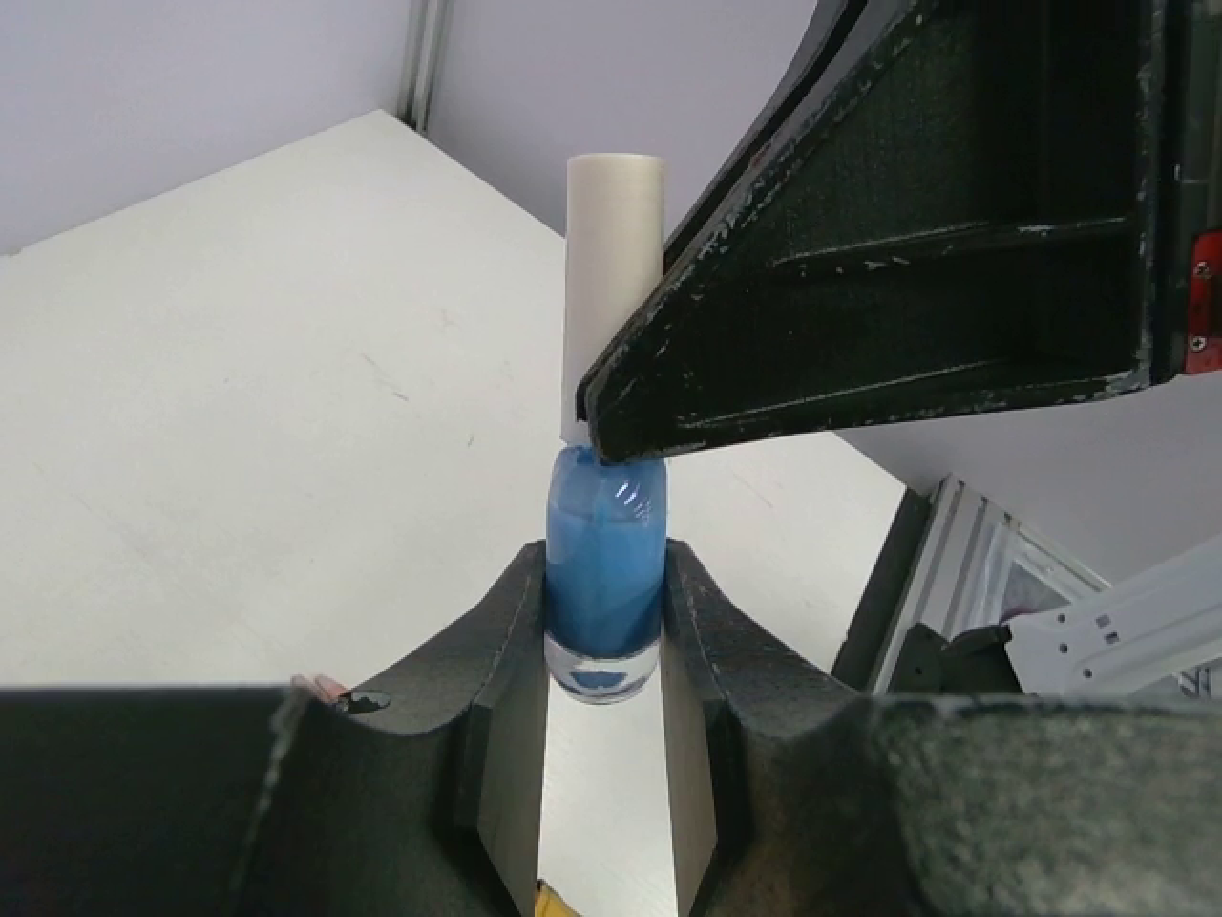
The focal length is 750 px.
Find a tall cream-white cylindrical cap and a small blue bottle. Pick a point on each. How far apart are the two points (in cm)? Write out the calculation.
Tall cream-white cylindrical cap: at (613, 258), depth ≈ 10.7 cm
Small blue bottle: at (604, 507), depth ≈ 11.6 cm
Difference in the image plane ≈ 3.6 cm
Depth difference = 11.6 - 10.7 = 0.9 cm
Distance = √(difference in the image plane² + depth difference²) = √(3.6² + 0.9²) = 3.7 cm
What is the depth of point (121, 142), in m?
0.579
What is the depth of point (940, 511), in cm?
75.7
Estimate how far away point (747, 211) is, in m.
0.103
